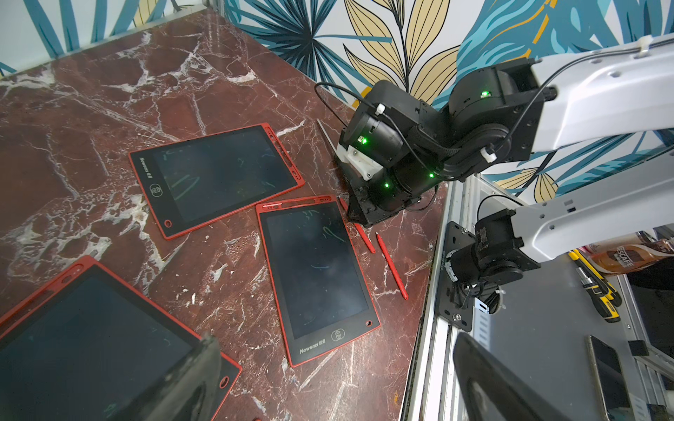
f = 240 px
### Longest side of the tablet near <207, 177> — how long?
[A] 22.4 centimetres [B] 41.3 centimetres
[A] 22.4 centimetres

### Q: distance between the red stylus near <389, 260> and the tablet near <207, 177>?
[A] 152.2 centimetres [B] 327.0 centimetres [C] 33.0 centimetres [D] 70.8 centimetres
[C] 33.0 centimetres

